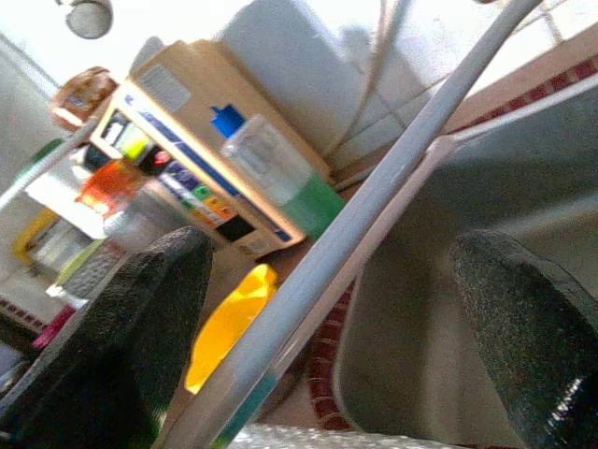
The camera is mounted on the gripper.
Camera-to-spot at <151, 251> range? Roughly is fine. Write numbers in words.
eight centimetres

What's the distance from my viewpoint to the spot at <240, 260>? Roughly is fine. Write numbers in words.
fifty-one centimetres

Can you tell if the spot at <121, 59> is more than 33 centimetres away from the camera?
yes

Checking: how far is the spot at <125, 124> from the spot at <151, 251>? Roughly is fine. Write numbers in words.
forty centimetres

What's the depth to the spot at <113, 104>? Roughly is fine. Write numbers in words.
forty-two centimetres

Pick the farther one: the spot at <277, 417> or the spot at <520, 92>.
the spot at <520, 92>

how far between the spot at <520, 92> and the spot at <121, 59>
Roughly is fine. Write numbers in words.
fifty-six centimetres

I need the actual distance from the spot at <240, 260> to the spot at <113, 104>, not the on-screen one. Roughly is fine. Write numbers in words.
twenty-four centimetres

